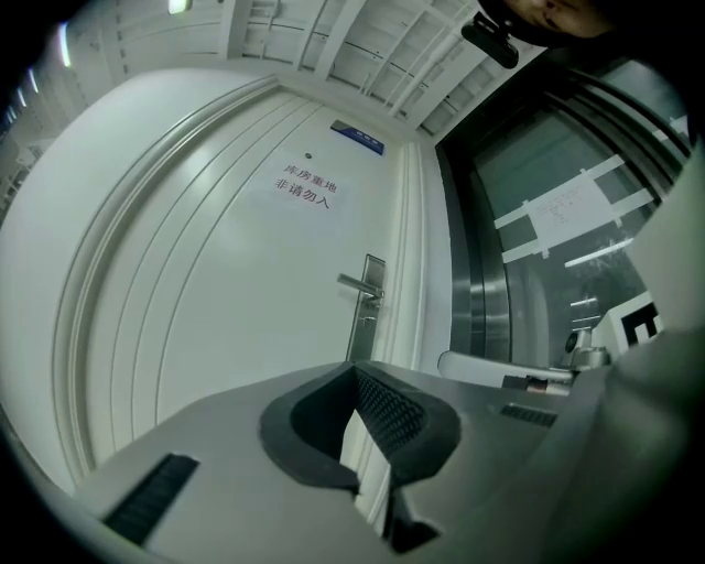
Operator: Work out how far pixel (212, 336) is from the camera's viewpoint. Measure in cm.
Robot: 29.6 cm
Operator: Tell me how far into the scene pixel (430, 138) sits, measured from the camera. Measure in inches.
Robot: 41.5 in
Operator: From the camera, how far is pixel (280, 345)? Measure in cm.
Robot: 35.5 cm
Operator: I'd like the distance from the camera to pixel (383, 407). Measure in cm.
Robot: 7.4 cm
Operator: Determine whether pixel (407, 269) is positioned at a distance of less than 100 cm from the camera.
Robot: yes
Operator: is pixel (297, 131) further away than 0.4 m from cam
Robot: yes
